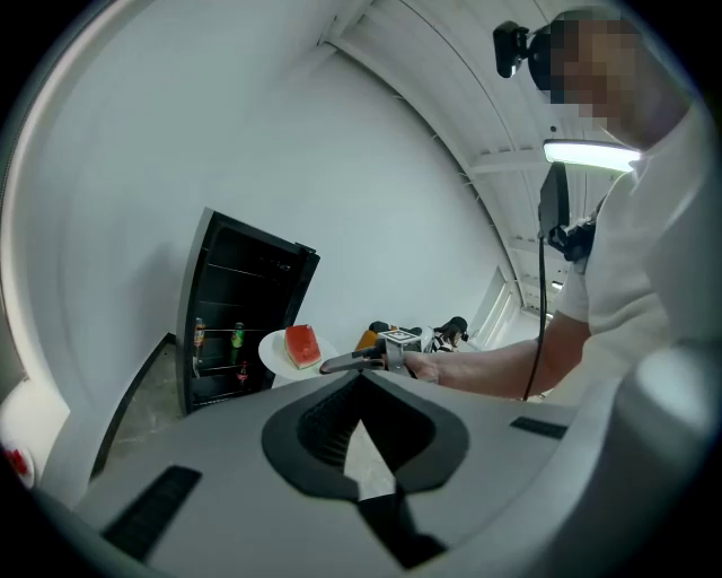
What's the depth to the spot at (518,304) in m?
Answer: Approx. 4.06 m.
which one is more distant the spot at (326,281) or the plate seen at (273,350)
Answer: The spot at (326,281).
Which is nearest the camera out of the spot at (223,246) and the spot at (397,131)?
Answer: The spot at (223,246).
From the viewpoint of this shot, is the spot at (385,139) under 1.8 m away? Write 1 for yes and 0 for no.
Answer: 1
Compared with the spot at (451,142), is the spot at (504,276) farther from the camera? Write 1 for yes and 0 for no.
Answer: 1
